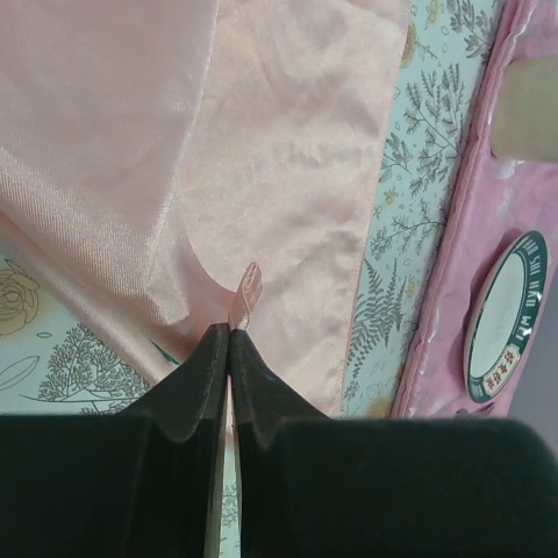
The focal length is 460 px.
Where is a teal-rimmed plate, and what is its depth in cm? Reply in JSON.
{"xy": [507, 314], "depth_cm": 54.0}
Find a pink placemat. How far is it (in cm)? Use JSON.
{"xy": [450, 291], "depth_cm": 39.3}
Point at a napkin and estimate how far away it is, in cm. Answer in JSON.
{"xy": [102, 140], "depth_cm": 17.2}
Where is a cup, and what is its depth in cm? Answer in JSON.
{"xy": [555, 105], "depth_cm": 34.8}
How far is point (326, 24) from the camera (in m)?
0.241
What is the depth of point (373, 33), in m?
0.264
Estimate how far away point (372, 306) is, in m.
0.351
